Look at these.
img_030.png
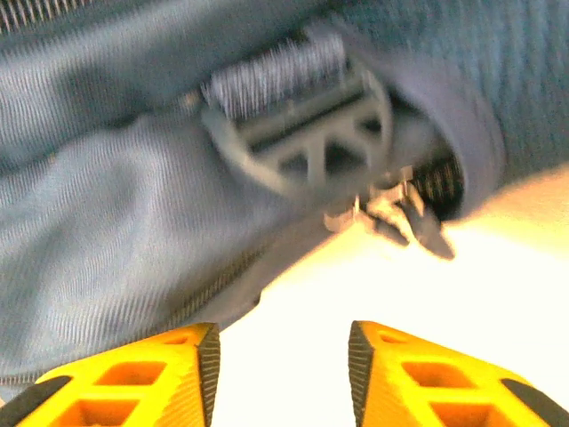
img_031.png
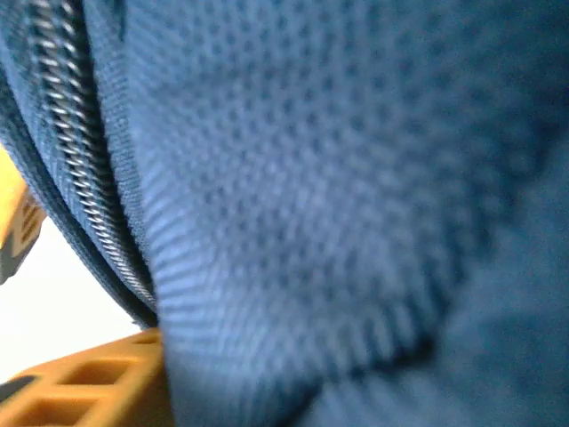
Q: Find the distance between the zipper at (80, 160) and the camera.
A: ~0.079 metres
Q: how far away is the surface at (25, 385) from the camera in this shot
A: ~0.061 metres
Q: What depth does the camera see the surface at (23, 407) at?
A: ~0.055 metres
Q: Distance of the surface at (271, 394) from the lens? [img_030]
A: ~0.231 metres
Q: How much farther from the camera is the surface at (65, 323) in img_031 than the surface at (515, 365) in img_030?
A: 0.463 metres
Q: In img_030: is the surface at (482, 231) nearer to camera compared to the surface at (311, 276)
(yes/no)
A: yes
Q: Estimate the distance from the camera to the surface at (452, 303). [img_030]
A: ~0.169 metres
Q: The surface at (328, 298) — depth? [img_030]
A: ~0.213 metres
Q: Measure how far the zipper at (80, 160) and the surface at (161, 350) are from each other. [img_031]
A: ~0.047 metres
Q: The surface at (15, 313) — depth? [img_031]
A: ~0.572 metres
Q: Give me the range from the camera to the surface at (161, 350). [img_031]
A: ~0.074 metres
